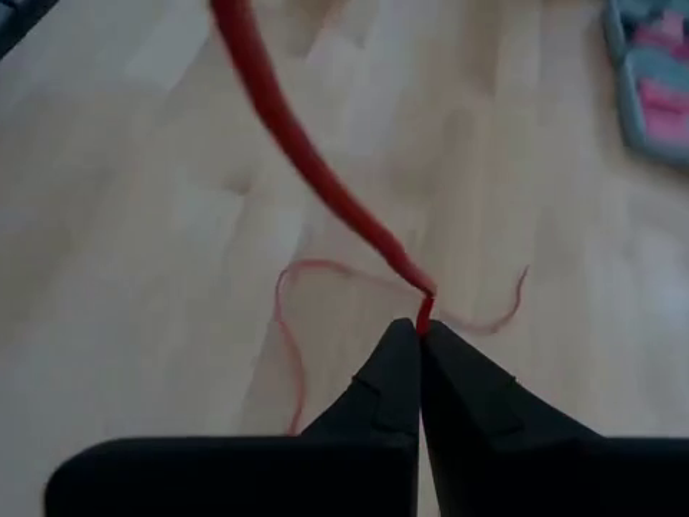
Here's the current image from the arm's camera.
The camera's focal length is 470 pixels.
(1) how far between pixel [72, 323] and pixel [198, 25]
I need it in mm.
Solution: About 269 mm, straight-line.
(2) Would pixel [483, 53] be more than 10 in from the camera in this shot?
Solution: Yes
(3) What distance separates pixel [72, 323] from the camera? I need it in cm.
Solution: Roughly 26.9 cm.
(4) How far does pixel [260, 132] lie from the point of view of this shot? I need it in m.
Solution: That's 0.357 m.
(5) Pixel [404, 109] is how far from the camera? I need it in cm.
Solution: Roughly 39.4 cm.
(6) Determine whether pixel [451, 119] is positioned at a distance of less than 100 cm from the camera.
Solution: Yes
